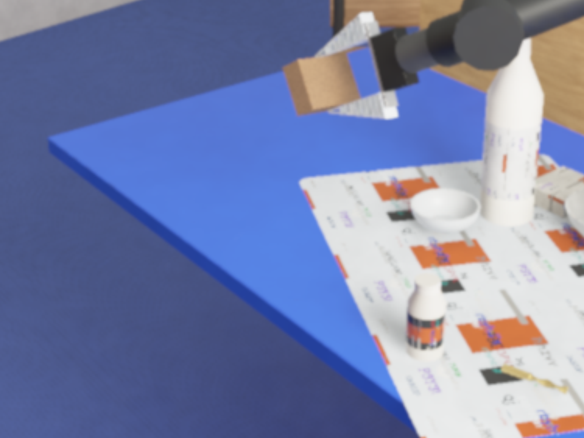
Determine the distance from point (25,329) to the box seen at (321,83).

1.40 m

How far is the box seen at (321,83) from where the picture was taken?

1.52 m

Depth estimate for the bottle seen at (425,318), please.

1.41 m

distance from point (573,242) to the bottle seen at (425,318)?

0.37 m

Tell me how far into the scene point (25,329) sits, measured from the camera.

2.70 m

How far into the scene is point (260,89), counting from the camera?

2.17 m

Along the viewing direction, how far away is point (323,353)?

1.48 m

